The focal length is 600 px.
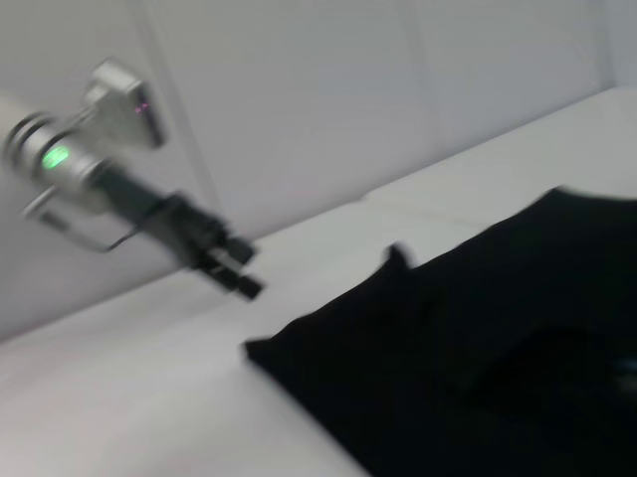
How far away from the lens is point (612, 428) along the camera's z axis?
0.340 metres

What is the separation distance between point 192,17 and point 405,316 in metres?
0.493

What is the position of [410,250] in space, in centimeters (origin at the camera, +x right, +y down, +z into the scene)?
(9.6, 1.3, 67.3)

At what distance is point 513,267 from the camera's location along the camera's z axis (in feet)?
1.845

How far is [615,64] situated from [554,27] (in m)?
0.130

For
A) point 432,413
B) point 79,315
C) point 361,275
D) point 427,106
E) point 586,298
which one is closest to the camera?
point 432,413

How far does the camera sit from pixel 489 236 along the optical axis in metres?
0.646

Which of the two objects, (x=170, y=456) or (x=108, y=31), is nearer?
(x=170, y=456)

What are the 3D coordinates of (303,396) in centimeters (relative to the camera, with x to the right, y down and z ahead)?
(-1.6, 11.6, 44.6)

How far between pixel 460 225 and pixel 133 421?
413 mm

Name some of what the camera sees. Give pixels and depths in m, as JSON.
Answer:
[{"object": "pale wall", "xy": [348, 89], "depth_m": 0.906}]

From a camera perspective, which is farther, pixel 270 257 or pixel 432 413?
pixel 270 257

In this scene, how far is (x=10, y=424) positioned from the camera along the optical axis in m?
0.537

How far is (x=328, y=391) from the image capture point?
0.446 m

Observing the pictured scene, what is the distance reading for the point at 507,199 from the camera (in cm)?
74.8

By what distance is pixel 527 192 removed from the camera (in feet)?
2.470

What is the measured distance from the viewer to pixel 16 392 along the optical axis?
599 mm

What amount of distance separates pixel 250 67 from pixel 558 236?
1.517 feet
